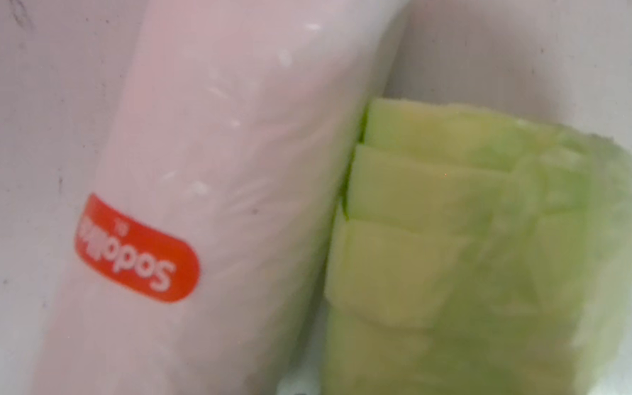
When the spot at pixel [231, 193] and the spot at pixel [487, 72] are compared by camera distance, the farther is the spot at pixel [487, 72].
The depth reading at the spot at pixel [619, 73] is 9.7 cm.
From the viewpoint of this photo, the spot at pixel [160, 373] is 8.6 cm away.
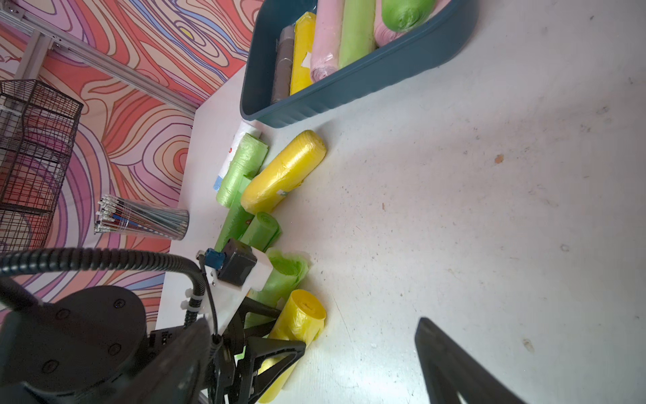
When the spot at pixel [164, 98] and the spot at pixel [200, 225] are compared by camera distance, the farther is the spot at pixel [164, 98].
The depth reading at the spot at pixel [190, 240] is 60.3 cm.
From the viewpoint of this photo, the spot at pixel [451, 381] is 7.5 cm away.
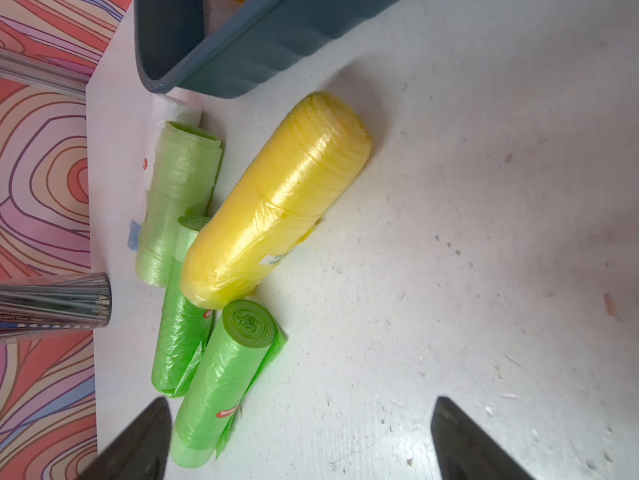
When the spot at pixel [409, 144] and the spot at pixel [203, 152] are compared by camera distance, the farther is the spot at pixel [203, 152].
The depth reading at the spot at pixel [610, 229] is 12.1 cm.
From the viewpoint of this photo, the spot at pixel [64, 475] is 53.6 cm away.
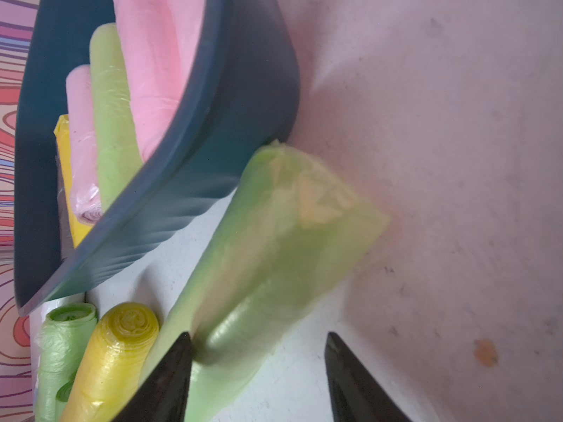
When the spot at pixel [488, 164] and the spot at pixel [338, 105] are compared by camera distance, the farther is the spot at pixel [338, 105].
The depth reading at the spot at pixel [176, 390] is 7.2 cm.
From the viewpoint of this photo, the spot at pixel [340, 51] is 11.3 cm away.
